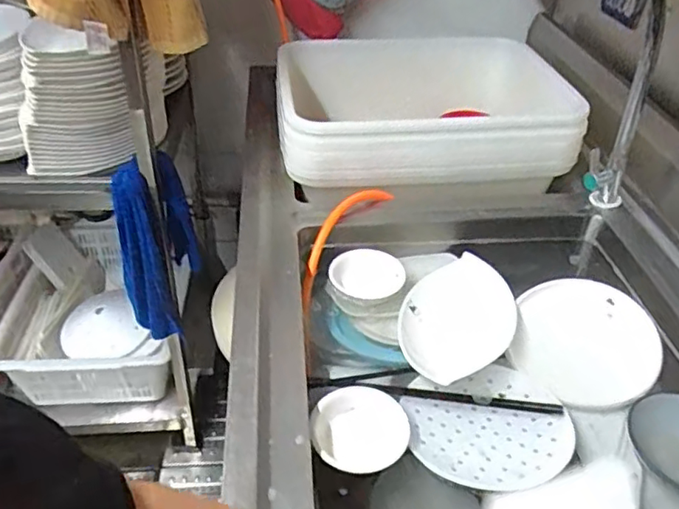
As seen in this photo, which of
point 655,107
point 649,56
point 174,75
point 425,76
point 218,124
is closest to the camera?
point 649,56

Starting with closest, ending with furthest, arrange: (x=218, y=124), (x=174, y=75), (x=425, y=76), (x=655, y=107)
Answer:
(x=655, y=107) < (x=174, y=75) < (x=425, y=76) < (x=218, y=124)

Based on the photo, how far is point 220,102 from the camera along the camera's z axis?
1.517m

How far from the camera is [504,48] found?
1.325m

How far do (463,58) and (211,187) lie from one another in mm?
728

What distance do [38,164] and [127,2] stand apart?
1.119 ft

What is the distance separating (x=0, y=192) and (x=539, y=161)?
936mm

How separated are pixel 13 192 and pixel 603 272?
1.006m

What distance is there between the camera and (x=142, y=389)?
137.1 centimetres

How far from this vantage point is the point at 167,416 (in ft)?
4.727

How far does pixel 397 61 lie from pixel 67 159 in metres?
0.714

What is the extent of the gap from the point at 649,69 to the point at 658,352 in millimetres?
399

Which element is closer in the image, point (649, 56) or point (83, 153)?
point (649, 56)

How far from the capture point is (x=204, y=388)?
1.541 metres

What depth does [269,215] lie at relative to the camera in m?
0.955

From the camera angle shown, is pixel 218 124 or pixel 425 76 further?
pixel 218 124

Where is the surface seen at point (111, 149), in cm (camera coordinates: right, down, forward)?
(-40.5, -18.7, 104.6)

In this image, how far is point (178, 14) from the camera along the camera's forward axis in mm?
903

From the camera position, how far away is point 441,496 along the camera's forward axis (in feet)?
2.042

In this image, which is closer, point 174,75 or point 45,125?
point 45,125

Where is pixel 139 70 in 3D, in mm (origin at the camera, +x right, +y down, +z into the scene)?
(-316, -292, 934)

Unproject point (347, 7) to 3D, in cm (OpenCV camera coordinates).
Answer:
(1.9, -55.3, 131.9)

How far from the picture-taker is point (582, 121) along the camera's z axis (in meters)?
0.993
